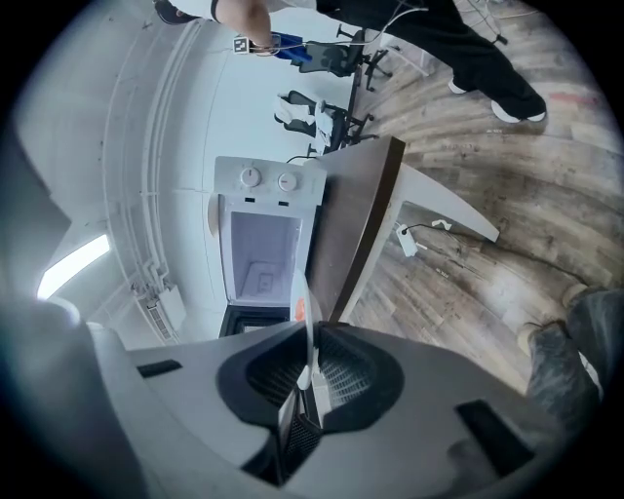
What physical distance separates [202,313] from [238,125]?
370.5 cm

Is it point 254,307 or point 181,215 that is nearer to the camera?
point 254,307

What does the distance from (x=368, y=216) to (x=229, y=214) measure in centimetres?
30.0

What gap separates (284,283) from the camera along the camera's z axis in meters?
0.566

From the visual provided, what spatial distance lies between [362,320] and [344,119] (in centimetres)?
194.9

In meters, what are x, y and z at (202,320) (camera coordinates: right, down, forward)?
(-2.618, 1.732, 2.766)

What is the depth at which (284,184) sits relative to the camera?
271 mm

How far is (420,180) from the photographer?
187mm

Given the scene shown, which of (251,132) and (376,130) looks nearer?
(376,130)

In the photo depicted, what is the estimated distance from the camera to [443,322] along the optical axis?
584mm

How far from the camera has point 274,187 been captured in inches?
11.22

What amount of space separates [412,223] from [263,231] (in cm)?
90.7

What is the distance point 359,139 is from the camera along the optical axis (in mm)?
1304

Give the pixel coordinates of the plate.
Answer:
(305, 311)

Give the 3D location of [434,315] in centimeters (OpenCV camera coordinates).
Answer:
(67.9, 38.6, 64.4)

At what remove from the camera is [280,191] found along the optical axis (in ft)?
0.956

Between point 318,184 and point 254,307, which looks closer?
point 318,184

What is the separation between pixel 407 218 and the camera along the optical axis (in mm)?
904
